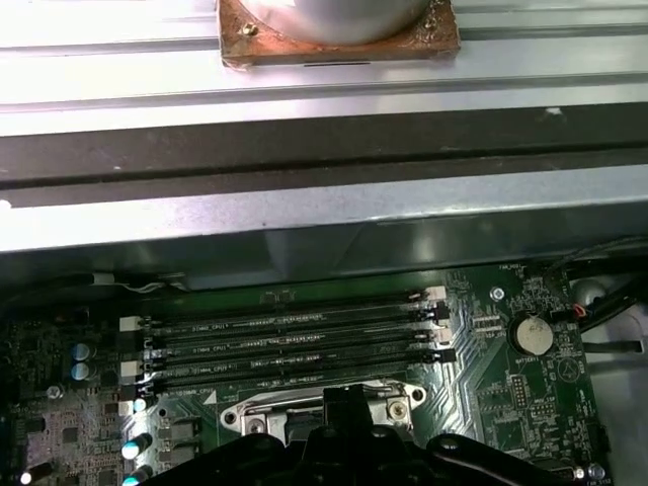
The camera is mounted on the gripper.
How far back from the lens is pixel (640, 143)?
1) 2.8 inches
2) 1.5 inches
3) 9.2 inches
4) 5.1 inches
1
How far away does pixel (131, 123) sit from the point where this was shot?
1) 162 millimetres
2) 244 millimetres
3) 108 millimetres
2
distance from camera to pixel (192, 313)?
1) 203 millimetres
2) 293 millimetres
1
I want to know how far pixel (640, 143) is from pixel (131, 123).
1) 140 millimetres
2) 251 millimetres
2
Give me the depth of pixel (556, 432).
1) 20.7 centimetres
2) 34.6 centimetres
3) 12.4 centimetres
1
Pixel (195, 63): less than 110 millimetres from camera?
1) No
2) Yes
1
